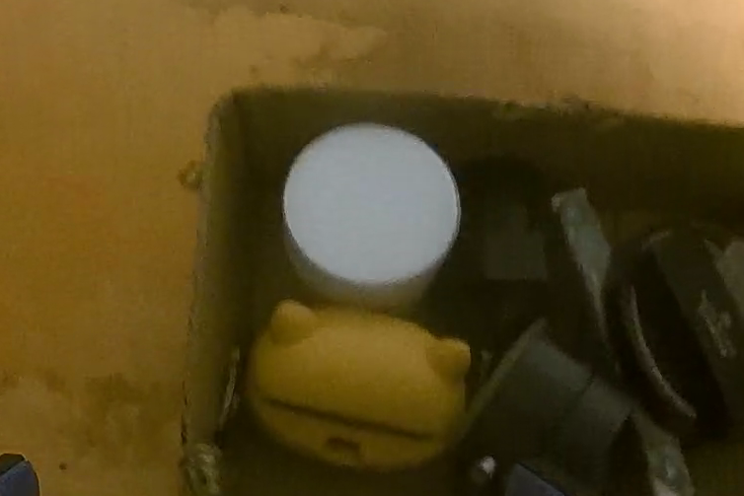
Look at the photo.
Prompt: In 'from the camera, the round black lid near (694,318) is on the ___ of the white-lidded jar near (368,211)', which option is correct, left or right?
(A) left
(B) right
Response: (B) right

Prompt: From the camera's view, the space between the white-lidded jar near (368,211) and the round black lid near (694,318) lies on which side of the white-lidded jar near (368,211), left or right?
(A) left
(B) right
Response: (B) right

